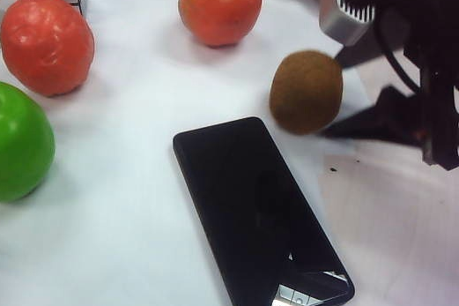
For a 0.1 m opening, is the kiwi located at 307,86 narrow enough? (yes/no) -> yes
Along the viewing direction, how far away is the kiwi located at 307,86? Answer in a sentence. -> The camera is separated from the kiwi located at 307,86 by 0.31 m.
